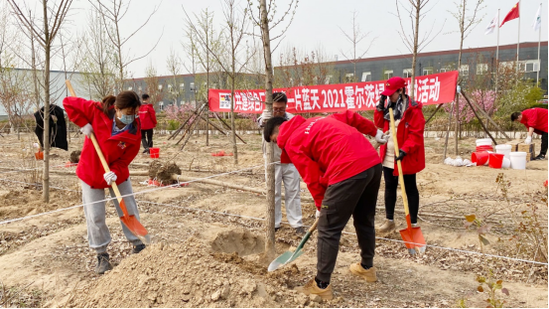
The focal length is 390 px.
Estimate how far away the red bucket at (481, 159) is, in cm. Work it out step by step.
Opposite edges: (470, 158), (488, 158)
Real span: about 35.5 cm
Span in pixels = 488 - 470 = 18 px
Depth = focal length * real span / span in pixels = 390 * 35.5 / 18 = 769.2 cm
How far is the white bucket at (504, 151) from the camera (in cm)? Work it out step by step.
Opposite edges: (495, 150), (511, 150)
Real span: about 31.1 cm
Span in pixels = 511 - 495 = 16 px
Depth = focal length * real span / span in pixels = 390 * 31.1 / 16 = 758.1 cm
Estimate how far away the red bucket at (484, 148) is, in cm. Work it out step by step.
Opposite edges: (475, 149), (493, 148)
Real span: about 36.1 cm
Span in pixels = sqrt((493 - 475)^2 + (149 - 148)^2) = 18 px
Depth = focal length * real span / span in pixels = 390 * 36.1 / 18 = 782.2 cm
